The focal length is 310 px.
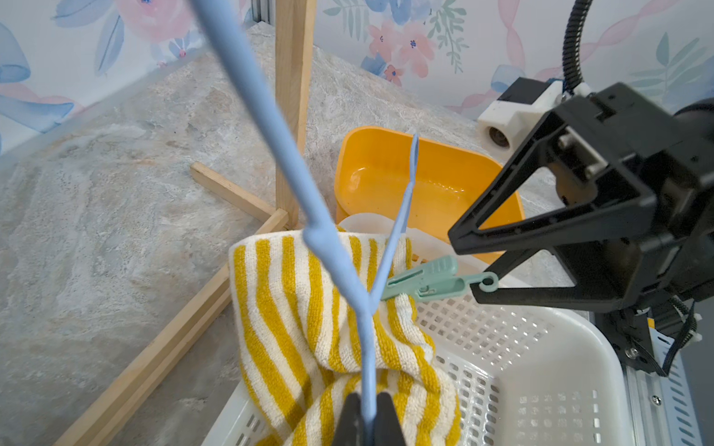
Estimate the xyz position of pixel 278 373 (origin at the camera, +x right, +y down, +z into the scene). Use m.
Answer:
(-0.048, 0.086, 0.189)

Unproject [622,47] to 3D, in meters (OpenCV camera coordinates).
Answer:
(0.439, -0.271, 0.499)

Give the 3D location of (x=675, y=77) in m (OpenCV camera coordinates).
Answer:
(0.527, -0.226, 0.496)

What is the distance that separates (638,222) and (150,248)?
40.4 centimetres

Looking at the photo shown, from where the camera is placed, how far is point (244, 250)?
0.203 m

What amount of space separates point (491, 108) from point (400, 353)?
6.88 inches

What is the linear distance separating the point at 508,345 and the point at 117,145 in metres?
0.515

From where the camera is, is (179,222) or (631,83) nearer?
(179,222)

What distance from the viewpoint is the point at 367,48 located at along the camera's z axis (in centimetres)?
68.1

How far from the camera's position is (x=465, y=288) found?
0.190 m

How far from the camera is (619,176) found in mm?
124

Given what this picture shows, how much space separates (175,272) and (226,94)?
305 millimetres

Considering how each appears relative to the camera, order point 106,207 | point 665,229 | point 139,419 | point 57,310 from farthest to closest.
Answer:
point 106,207 > point 57,310 > point 139,419 > point 665,229

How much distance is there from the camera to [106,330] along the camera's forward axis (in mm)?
290

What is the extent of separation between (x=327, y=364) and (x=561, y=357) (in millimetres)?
226

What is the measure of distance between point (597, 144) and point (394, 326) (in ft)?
0.448

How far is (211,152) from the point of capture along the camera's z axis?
43.7 centimetres

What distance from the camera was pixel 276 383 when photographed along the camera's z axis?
0.188 m

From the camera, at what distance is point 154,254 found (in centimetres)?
34.0

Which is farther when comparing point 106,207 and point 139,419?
point 106,207

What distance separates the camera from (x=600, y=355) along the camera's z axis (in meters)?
0.250

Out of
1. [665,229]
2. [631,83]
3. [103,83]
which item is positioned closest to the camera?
[665,229]

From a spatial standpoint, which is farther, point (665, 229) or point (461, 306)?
point (461, 306)
